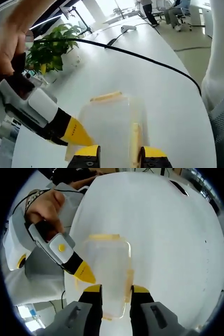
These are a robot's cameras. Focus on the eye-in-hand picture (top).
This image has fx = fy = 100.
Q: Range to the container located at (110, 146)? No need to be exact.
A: around 17 centimeters
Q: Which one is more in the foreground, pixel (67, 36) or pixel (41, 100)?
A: pixel (41, 100)
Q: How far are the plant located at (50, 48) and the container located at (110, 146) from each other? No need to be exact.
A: around 55 centimeters
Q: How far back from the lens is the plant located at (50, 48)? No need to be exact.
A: around 47 centimeters
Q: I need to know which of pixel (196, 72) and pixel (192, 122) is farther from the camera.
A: pixel (196, 72)
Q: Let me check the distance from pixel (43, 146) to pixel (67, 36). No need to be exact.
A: around 56 centimeters
